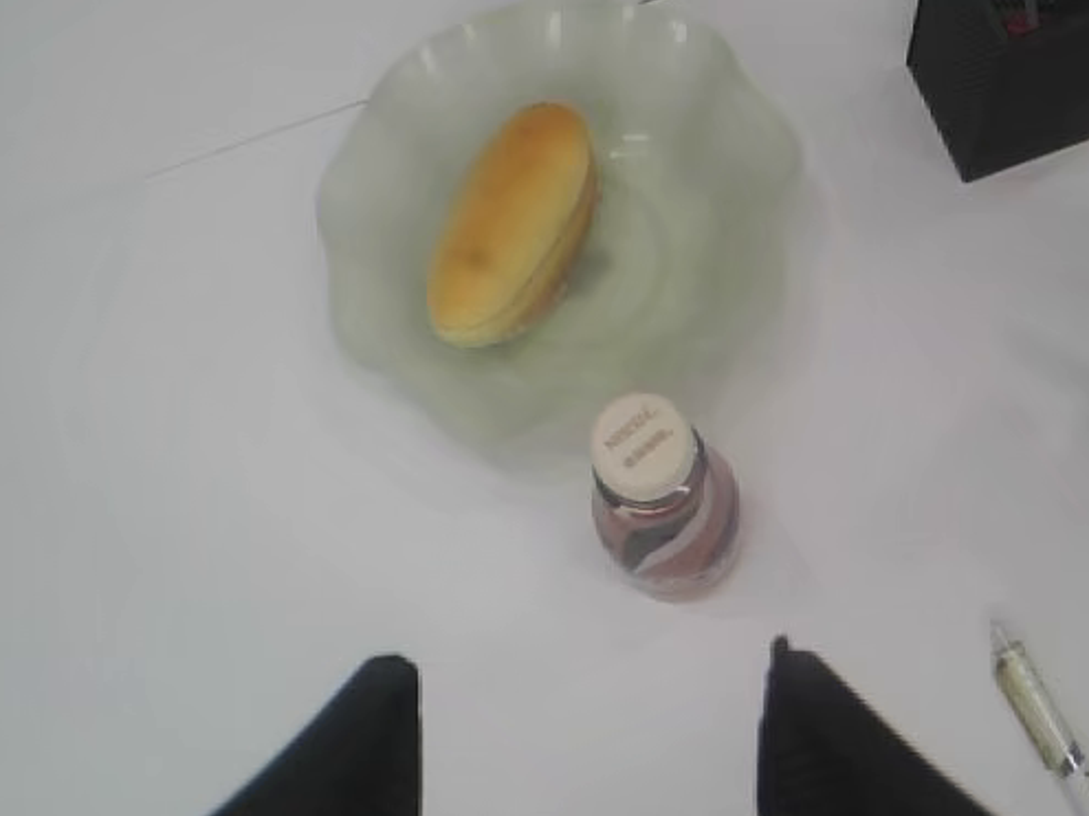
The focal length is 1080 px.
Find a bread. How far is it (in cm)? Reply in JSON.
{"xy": [520, 212], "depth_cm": 46.9}
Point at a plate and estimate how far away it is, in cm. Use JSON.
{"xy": [672, 289], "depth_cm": 51.4}
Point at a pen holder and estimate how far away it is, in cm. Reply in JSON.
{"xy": [1015, 86], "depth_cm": 43.6}
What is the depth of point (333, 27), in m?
0.591
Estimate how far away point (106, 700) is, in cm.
51.2
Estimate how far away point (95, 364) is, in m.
0.561
